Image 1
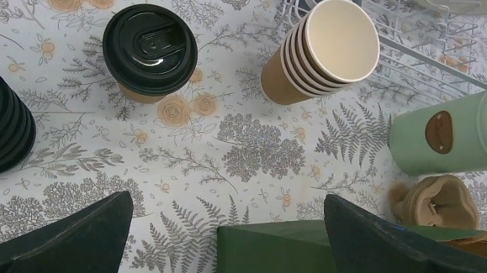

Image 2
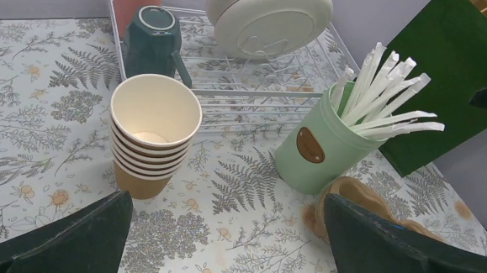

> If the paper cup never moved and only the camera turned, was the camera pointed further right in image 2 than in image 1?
yes
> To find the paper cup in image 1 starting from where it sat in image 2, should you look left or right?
right
